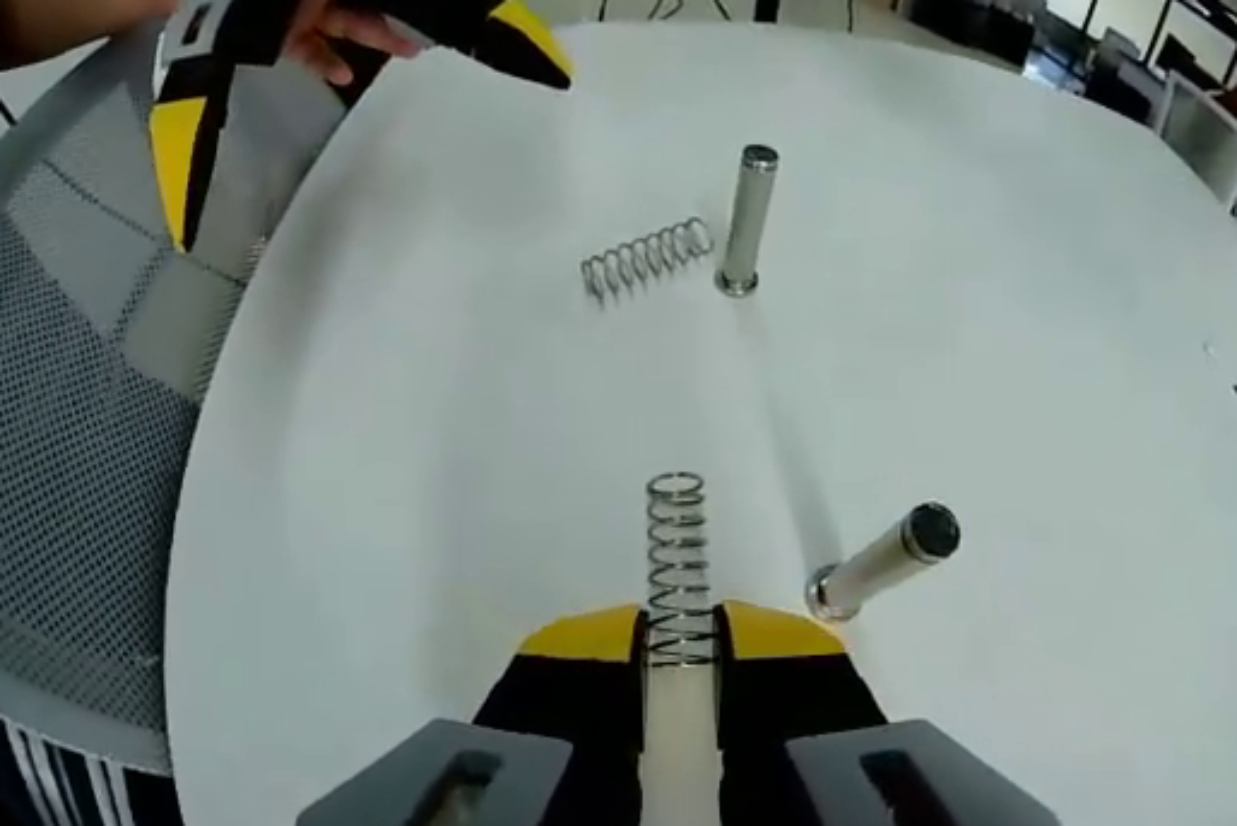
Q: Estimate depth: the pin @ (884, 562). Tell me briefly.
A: Looks like 0.089m.
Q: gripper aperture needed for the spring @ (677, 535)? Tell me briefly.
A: Around 0.016m across.
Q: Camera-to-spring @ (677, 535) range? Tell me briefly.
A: Estimated at 0.135m.
